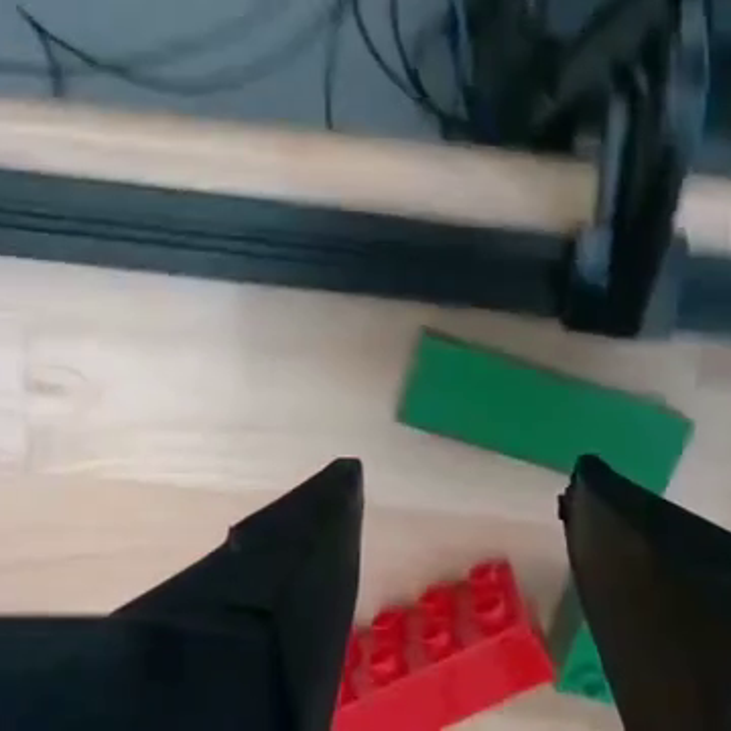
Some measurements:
the green block at (516, 409) - width	0.02 meters
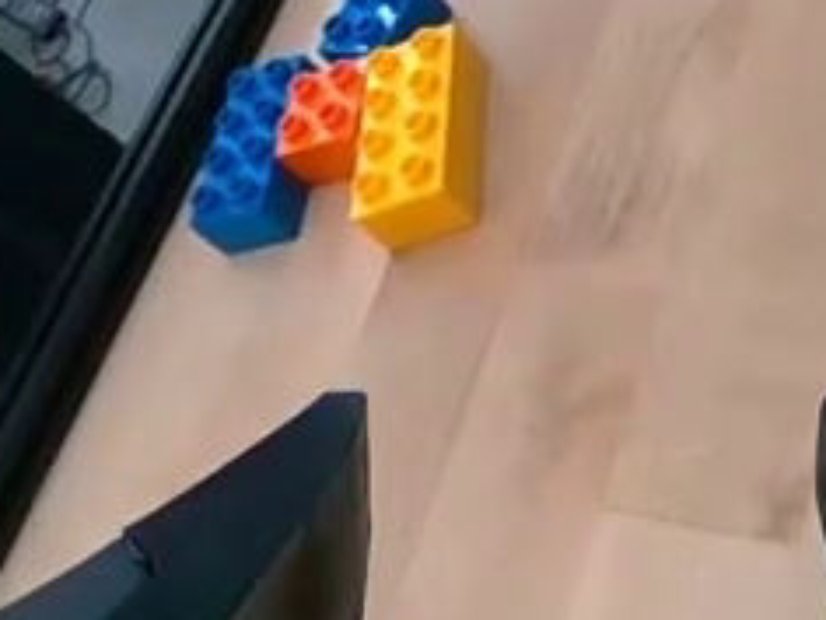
the yellow block at (421, 148) - width	0.03 meters
